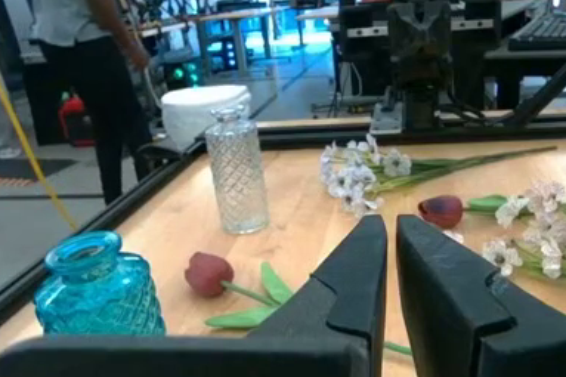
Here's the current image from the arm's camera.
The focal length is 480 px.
<question>Cutting a taut straight cable from the camera to each object, which object, the broad green leaf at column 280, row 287 or the blue vase, gets the shorter cable?</question>
<answer>the blue vase</answer>
<question>If a cursor that belongs on the broad green leaf sat on the blue vase instead, which way would it be off, left or right?</question>
<answer>left</answer>
<question>Suppose the blue vase is centered in the frame; which way should the camera turn to center the broad green leaf instead, right or left?</question>
<answer>right</answer>
